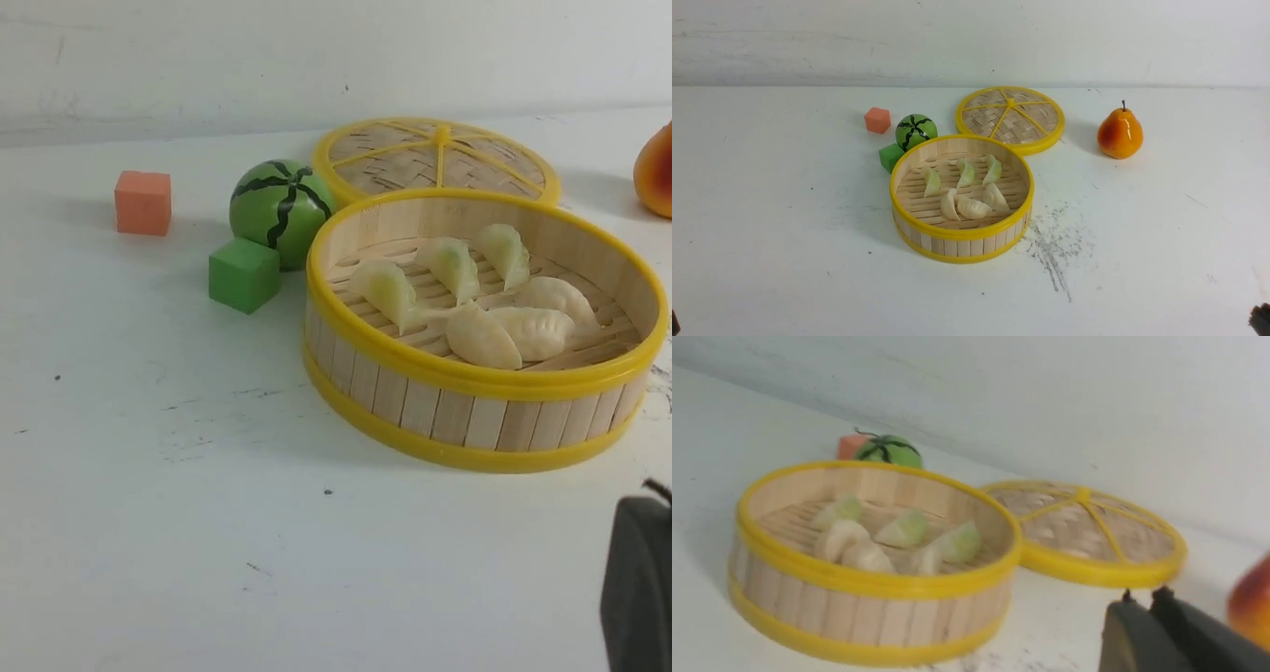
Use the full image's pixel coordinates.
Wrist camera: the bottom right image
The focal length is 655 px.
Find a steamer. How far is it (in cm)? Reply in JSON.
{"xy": [874, 582], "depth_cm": 38.5}
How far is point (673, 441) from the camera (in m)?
0.739
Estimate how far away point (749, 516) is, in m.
0.440
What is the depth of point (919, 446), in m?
0.893
